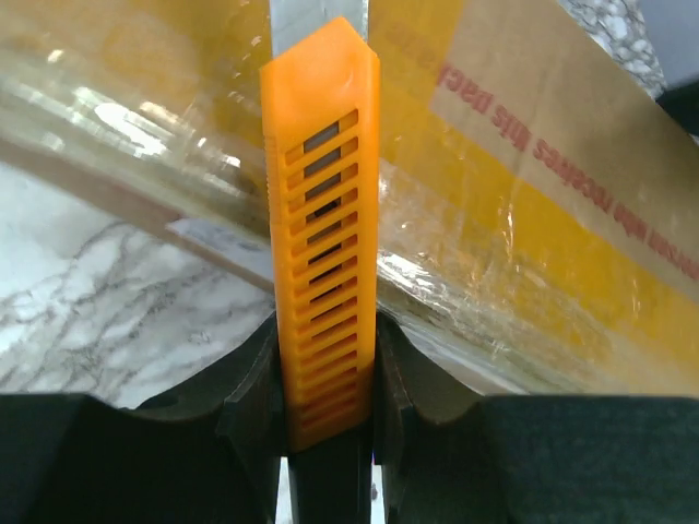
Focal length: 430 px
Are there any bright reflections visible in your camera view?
Yes, glare on the shiny tape
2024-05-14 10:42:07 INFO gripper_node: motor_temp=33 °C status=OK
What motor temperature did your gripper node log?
The gripper node logged a motor temperature of 33 °C.
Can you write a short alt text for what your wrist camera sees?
A gripper holds an orange utility knife over a taped cardboard box on a marbled surface.
Any idea how far the box at column 524, row 186 is from point column 182, row 105 (centimeters)? Round it.
About 10 centimeters.
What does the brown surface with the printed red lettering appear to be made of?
Cardboard
